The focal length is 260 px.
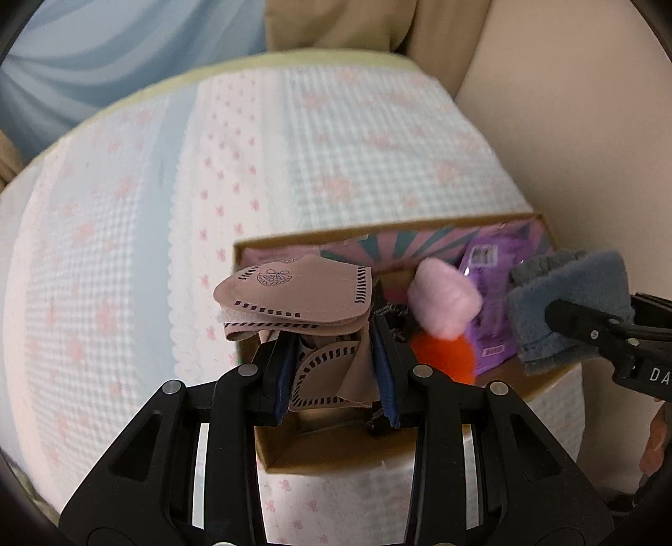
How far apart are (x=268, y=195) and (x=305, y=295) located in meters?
0.24

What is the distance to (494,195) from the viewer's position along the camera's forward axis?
32.0 centimetres

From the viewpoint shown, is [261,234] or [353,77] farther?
[353,77]

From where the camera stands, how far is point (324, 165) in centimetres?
32.3

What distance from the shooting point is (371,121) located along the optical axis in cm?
36.7

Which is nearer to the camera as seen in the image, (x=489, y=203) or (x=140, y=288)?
(x=140, y=288)

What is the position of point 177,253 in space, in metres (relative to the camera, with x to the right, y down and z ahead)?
(-0.186, -0.011, 0.265)

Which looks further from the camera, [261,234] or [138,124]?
[138,124]

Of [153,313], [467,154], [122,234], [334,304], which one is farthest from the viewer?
[467,154]

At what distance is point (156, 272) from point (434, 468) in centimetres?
31.8

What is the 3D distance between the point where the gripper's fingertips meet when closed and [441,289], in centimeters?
10.0

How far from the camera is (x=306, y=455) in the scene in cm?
15.3

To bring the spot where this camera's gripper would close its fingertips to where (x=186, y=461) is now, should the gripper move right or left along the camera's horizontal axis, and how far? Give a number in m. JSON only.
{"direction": "left", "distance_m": 0.041}

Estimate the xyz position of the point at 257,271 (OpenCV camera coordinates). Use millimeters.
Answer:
(-31, 4, 102)

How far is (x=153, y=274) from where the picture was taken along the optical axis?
25.2cm

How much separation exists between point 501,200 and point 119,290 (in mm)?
537

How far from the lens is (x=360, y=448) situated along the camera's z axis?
0.508ft

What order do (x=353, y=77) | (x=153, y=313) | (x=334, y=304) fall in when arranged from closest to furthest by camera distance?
(x=334, y=304)
(x=153, y=313)
(x=353, y=77)

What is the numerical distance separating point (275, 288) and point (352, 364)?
4.1cm

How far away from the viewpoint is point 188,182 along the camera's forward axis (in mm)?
306

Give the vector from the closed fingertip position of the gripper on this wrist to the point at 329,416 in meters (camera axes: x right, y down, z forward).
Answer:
(-0.004, 0.107, 0.077)

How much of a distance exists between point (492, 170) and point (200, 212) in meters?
0.43

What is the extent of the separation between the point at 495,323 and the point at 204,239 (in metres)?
0.33

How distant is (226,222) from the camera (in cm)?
28.4

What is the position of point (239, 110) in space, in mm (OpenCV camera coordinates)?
(-165, -263, 372)

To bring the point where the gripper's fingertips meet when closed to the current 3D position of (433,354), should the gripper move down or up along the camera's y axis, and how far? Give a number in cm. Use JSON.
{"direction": "down", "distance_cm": 3.4}

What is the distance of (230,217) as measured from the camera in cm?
28.6
